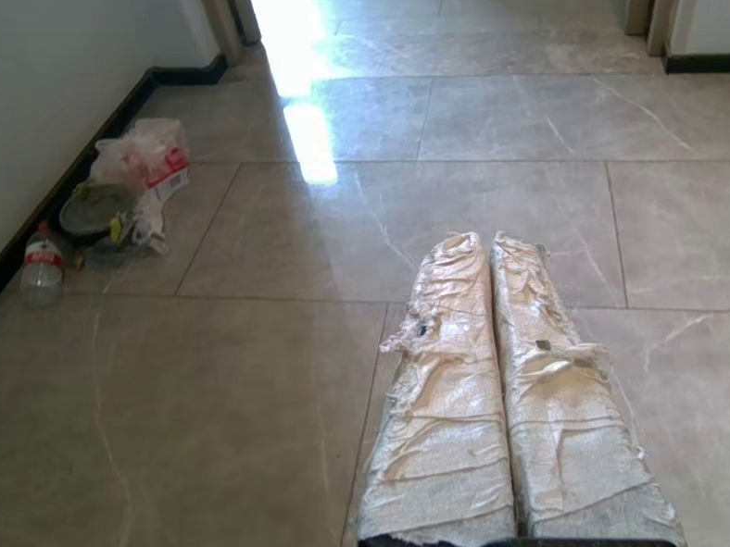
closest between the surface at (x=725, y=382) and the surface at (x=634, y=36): the surface at (x=725, y=382)
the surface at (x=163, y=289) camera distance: 1.2 meters
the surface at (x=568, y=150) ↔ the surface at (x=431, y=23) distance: 0.7 meters
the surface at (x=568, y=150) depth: 1.3 meters
